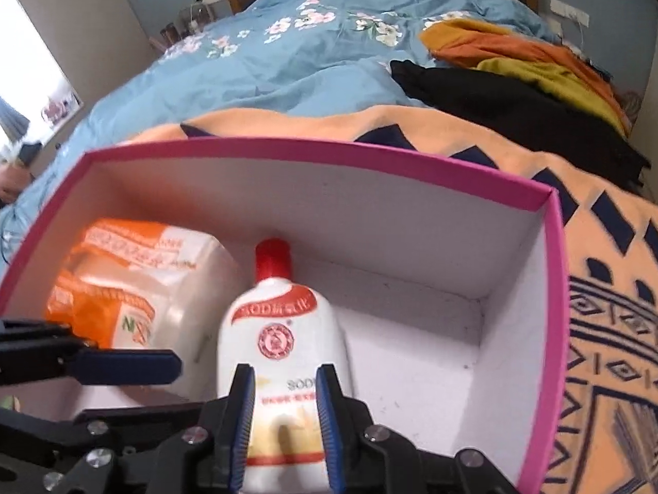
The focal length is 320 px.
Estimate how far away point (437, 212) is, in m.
0.13
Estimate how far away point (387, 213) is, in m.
0.14
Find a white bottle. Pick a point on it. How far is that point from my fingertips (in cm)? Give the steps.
Where the fingertips would meet: at (286, 382), depth ≈ 12.9 cm
White bottle: at (280, 328), depth ≈ 16.6 cm
Ahead = object depth - fingertip depth = 16.6 - 12.9 = 3.7 cm
Right of the fingertips ≈ -0.3 cm
Down from the fingertips ≈ -1.9 cm
Distance = √(ahead² + right² + down²) = √(3.7² + (-0.3)² + (-1.9)²) = 4.2 cm
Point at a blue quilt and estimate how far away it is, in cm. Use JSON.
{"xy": [315, 46], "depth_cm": 59.5}
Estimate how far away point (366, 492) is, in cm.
6.6
